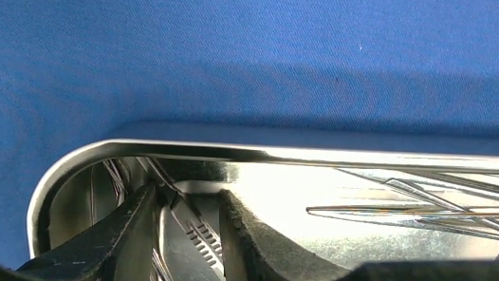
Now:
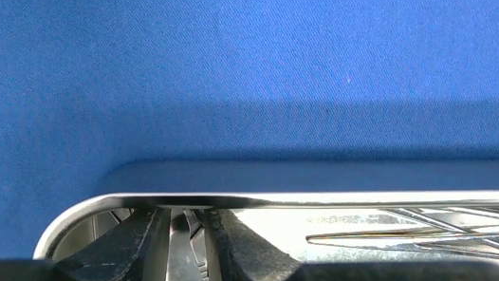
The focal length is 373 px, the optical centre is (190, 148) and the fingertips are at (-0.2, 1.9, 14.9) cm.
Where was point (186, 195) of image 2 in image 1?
[190, 145]
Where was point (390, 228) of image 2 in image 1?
[392, 202]
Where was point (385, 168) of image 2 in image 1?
[393, 139]
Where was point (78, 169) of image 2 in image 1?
[80, 124]
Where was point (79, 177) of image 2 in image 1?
[81, 133]
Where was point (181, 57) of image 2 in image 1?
[192, 13]
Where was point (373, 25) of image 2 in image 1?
out of view
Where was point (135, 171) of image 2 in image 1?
[139, 125]
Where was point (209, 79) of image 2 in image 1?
[219, 38]
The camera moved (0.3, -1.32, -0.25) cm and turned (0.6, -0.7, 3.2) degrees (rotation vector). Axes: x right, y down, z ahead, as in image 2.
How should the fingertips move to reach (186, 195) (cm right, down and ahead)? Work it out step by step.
Match in image 1: (190, 145)
Lens distortion: small
Corrected for the turn = (190, 145) rotated by (-0.6, 0.7, -3.2) degrees = (194, 149)
Shift in y = 149 − 195 = -46 px
Pixels from centre = 149 − 148 = 1 px
Depth = (focal length × move down − pixels from centre × move ahead) / shift = (373 × (-1.32) − 1 × (-0.25)) / (-46) = (-492.36 − (-0.25)) / (-46) = -492.11 / (-46) = 10.7 cm
Right of the camera = (x − centre x) × depth / focal length = (186 − 190) × 10.7 / 373 = -0.1 cm
Down from the camera = (y − centre y) × depth / focal length = (195 − 148) × 10.7 / 373 = 1.3 cm
From the fingertips = (right, down, depth) − fingertips = (-0.1, 1.3, 10.7) − (-0.2, 1.9, 14.9) = (0.1, -0.6, -4.2) cm
Between the fingers? no
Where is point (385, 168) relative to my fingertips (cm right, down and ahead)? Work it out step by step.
Match in image 1: (393, 139)
Lens distortion: small
Corrected for the turn = (393, 139) rotated by (-0.6, 0.7, -3.2) degrees = (398, 131)
Shift in y = 131 − 168 = -37 px
Pixels from centre = 131 − 148 = -17 px
Depth = (focal length × move down − pixels from centre × move ahead) / shift = (373 × (-1.32) − (-17) × (-0.25)) / (-37) = (-492.36 − 4.25) / (-37) = -496.61 / (-37) = 13.4 cm
Right of the camera = (x − centre x) × depth / focal length = (385 − 190) × 13.4 / 373 = 7.0 cm
Down from the camera = (y − centre y) × depth / focal length = (168 − 148) × 13.4 / 373 = 0.7 cm
From the fingertips = (right, down, depth) − fingertips = (7.0, 0.7, 13.4) − (-0.2, 1.9, 14.9) = (7.2, -1.2, -1.5) cm
Between the fingers? no
